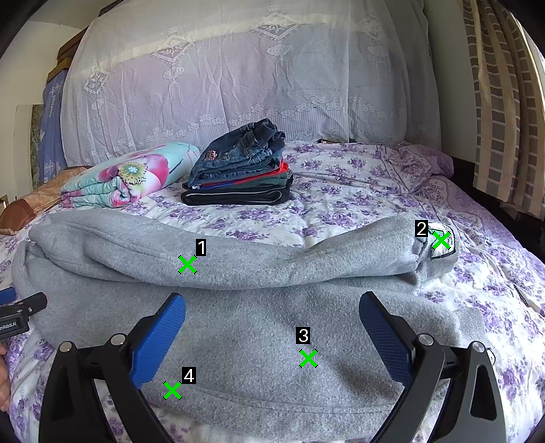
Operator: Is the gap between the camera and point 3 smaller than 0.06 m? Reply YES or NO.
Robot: NO
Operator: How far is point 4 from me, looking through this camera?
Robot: around 0.097 m
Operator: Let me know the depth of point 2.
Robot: around 0.189 m
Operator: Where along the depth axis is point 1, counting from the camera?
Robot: around 0.181 m
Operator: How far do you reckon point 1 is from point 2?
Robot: around 0.266 m
